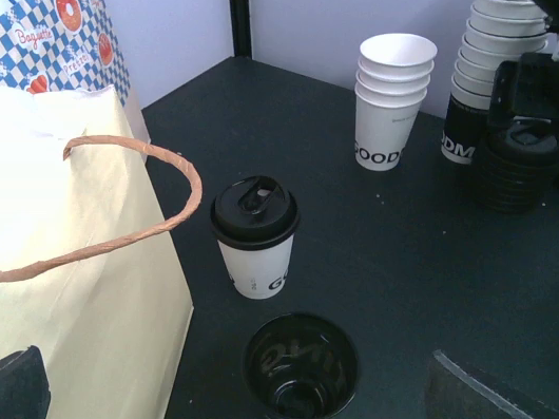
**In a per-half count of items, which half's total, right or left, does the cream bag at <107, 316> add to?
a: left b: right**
a

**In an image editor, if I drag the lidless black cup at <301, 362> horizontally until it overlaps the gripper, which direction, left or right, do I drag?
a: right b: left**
b

